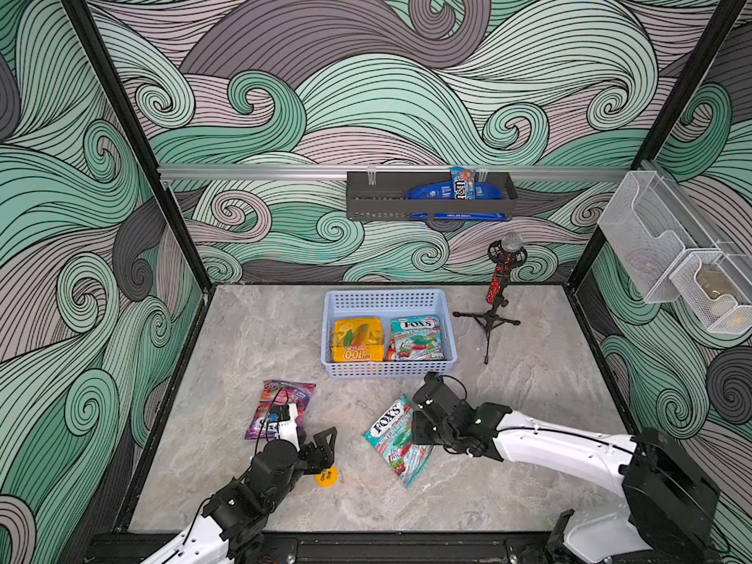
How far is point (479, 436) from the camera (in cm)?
59.2
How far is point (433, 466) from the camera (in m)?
0.869
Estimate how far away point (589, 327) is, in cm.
119.2
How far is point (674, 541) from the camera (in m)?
0.431
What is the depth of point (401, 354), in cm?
101.1
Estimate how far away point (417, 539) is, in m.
0.782
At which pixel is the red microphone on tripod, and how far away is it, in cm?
(509, 252), 96.0 cm
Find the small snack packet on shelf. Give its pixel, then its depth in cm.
(464, 178), 92.5 cm
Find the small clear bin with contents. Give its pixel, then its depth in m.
(724, 301), 0.647 m
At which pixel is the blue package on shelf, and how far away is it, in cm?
(483, 190), 94.5 cm
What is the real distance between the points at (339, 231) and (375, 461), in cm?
64.5
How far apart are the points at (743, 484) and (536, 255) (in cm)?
72.0
